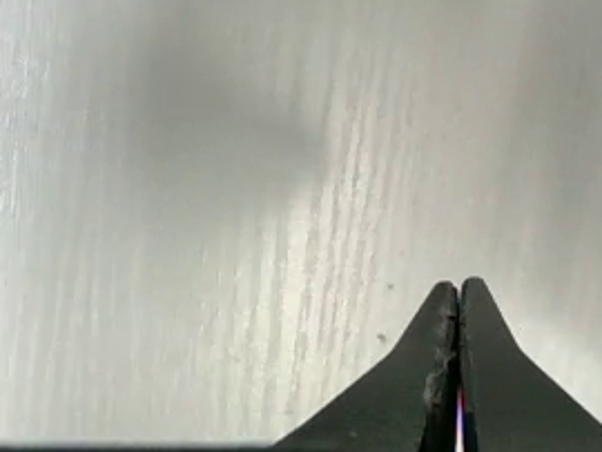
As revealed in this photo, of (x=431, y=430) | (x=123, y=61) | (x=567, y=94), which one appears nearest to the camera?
(x=431, y=430)

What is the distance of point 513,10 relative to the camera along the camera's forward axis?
0.184 metres

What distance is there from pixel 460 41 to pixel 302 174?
0.044 m

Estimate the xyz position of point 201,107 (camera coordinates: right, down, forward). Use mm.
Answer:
(-19, -23, 176)

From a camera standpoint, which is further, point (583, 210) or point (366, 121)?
point (583, 210)

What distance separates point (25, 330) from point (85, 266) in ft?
0.055

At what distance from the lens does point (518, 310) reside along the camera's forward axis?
209 mm

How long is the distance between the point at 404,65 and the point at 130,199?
0.061 meters

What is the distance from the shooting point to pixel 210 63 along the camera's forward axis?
173mm

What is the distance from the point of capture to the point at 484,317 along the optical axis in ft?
0.394

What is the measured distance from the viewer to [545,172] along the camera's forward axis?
19.9 centimetres

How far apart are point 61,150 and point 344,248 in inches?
2.37

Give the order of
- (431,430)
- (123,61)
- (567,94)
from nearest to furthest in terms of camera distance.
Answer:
(431,430) < (123,61) < (567,94)

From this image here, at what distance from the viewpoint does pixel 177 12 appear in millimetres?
169

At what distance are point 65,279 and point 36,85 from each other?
3.8cm

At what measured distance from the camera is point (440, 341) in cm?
11.1

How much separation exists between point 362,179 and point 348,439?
0.361 feet

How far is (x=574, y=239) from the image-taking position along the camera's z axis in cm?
20.7

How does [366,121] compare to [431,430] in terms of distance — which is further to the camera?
[366,121]

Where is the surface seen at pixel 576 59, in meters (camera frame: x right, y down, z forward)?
(0.062, -0.038, 0.191)

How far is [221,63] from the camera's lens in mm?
174

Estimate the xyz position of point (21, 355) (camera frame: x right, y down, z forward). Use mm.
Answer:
(-53, 25, 183)
